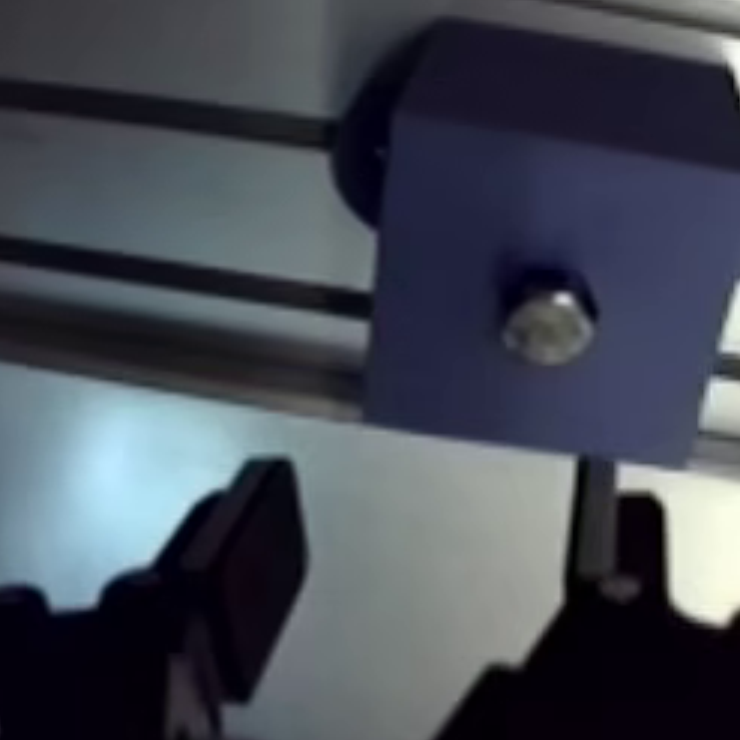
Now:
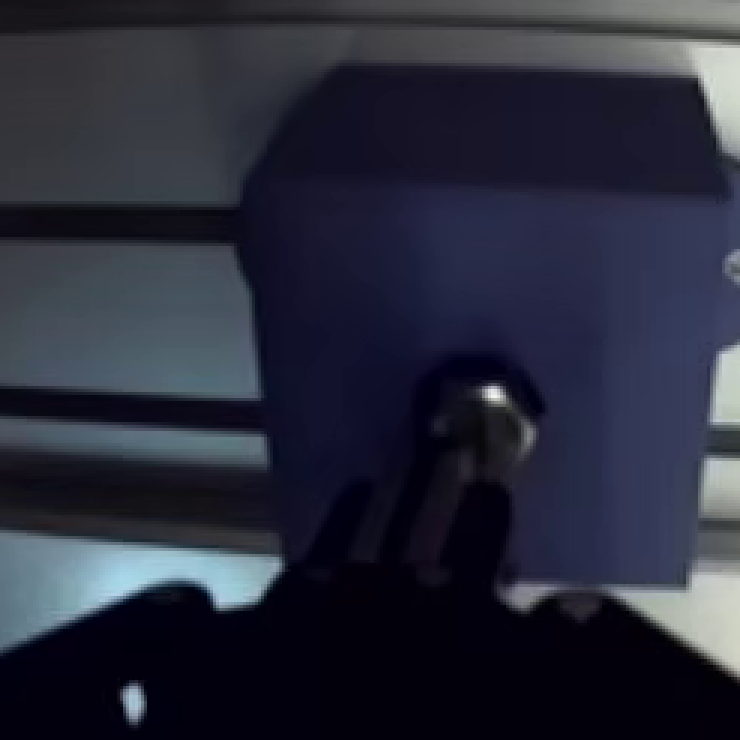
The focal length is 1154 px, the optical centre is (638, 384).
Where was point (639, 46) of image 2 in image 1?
[686, 36]
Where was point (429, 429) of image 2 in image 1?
[507, 323]
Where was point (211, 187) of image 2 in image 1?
[318, 103]
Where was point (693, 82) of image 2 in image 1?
[728, 72]
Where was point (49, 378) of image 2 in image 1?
[139, 247]
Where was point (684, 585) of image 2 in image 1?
[680, 470]
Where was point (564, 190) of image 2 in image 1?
[638, 154]
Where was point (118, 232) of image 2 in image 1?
[223, 129]
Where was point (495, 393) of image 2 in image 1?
[566, 301]
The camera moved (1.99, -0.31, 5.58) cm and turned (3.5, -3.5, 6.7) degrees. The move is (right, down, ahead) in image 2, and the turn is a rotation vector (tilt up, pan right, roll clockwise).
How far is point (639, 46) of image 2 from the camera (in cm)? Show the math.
Match in image 1: (686, 36)
Lens distortion: too large to triangulate
Depth by eye ≈ 22.4 cm
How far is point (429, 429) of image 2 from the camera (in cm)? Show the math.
Match in image 1: (507, 323)
Lens distortion: small
With the camera's turn undone = (507, 323) rotated by (-3.5, 3.5, -6.7) degrees = (576, 405)
Parallax in x = 576 − 429 = 147 px
Pixels from centre = 576 − 638 = -62 px
Depth = (focal length × move right − pixels from centre × move ahead) ÷ parallax = (1154 × 1.99 − (-62) × 5.58) ÷ 147 = (2296.46 − (-345.96)) ÷ 147 = 2642.42 ÷ 147 = 18.0 cm
